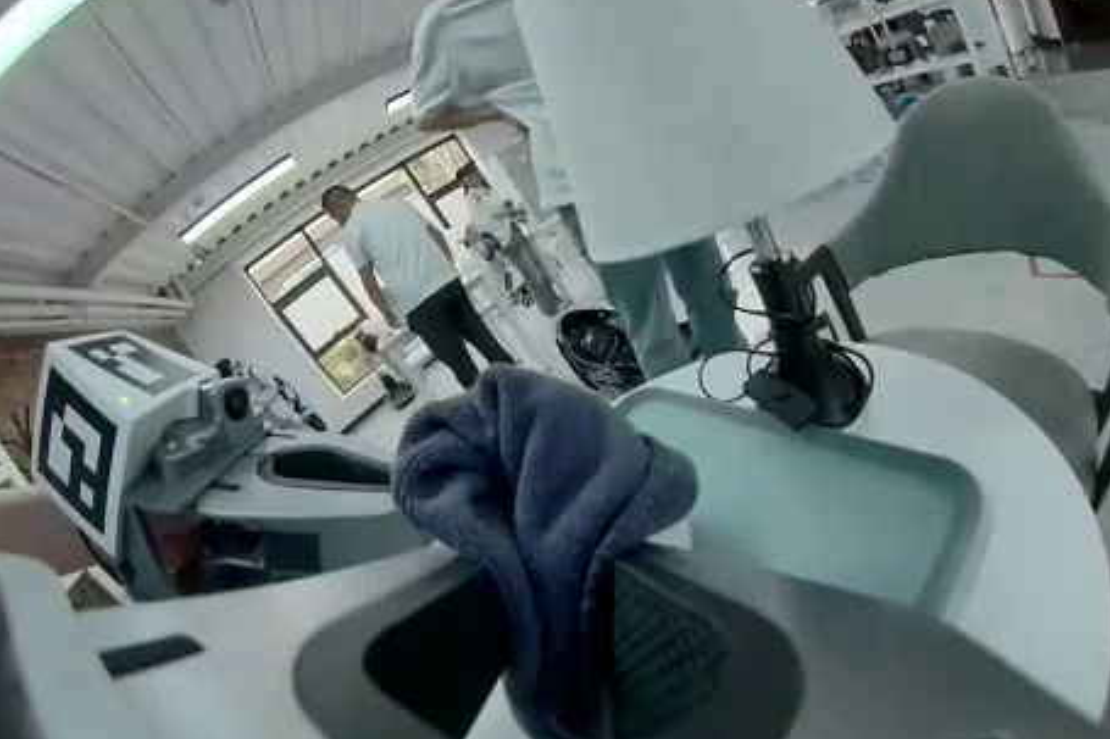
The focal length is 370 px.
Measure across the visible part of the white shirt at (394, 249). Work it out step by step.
Real size ≈ 33.1 cm
Opposite edges: (375, 266), (426, 224)
Size in pixels = √((426 - 375)² + (266 - 224)²) = 66 px
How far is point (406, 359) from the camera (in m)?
2.126
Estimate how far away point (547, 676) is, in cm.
8.4
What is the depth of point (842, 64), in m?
0.118
